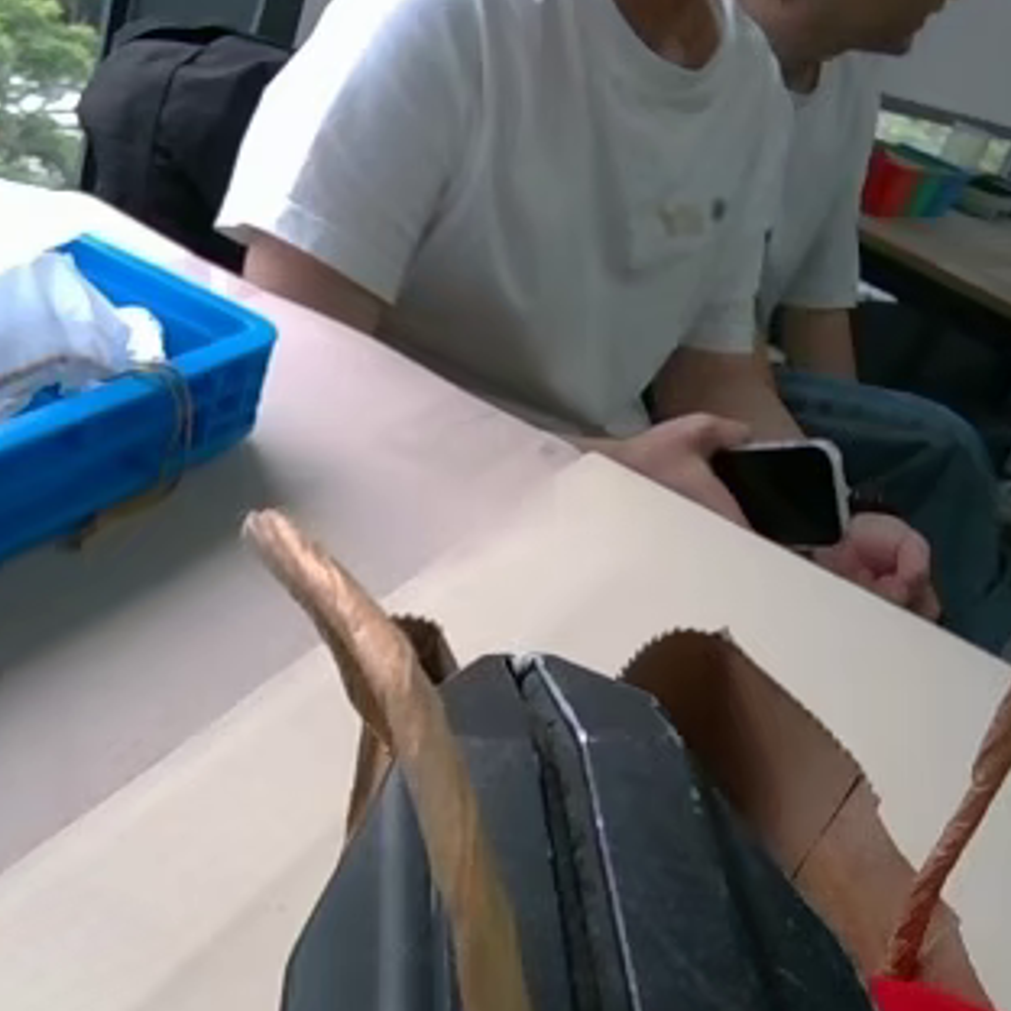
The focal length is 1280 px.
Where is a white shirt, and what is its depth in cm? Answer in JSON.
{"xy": [552, 196], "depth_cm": 84.9}
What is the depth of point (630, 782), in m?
0.07
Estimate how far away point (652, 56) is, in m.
0.84
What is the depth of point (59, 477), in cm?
48.2
